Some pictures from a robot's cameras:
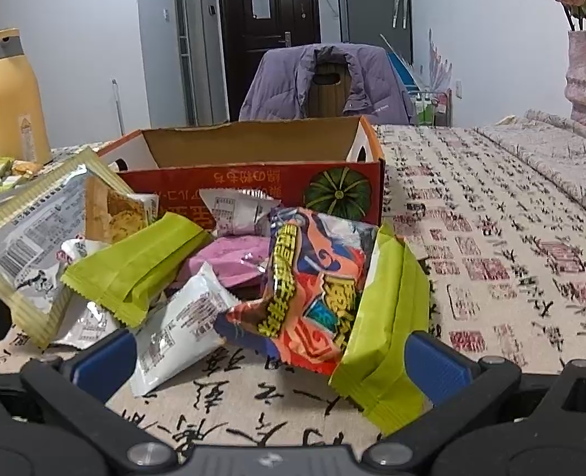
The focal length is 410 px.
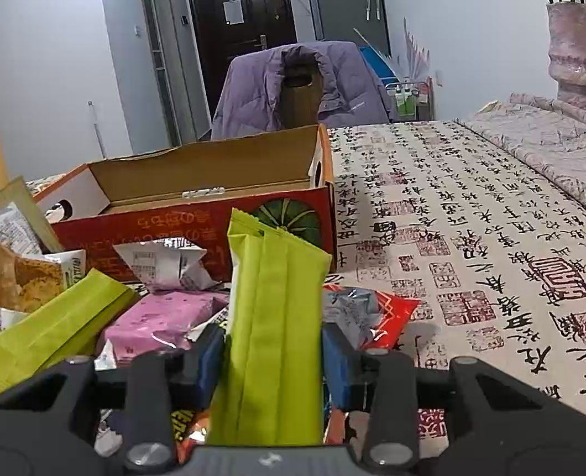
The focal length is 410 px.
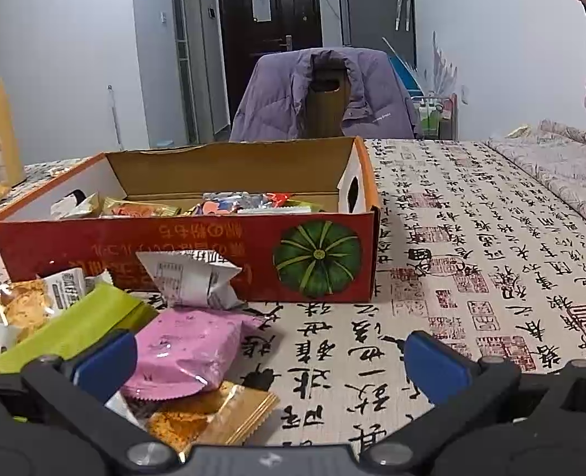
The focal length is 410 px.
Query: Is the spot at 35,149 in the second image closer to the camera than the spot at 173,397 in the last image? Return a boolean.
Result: false
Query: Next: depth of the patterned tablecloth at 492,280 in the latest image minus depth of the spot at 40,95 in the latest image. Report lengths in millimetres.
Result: -2371 millimeters
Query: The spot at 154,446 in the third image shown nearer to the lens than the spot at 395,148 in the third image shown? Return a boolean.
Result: true
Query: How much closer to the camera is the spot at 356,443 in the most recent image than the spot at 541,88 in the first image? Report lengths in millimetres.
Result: 877 millimeters
